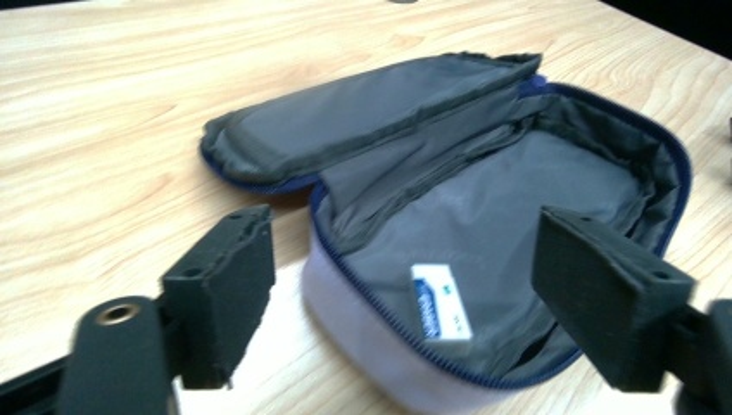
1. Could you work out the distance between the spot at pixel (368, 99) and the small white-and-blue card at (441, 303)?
12.2 cm
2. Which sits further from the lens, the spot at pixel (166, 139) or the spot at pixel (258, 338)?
the spot at pixel (166, 139)
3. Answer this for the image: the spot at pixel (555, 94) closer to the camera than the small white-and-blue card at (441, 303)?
no
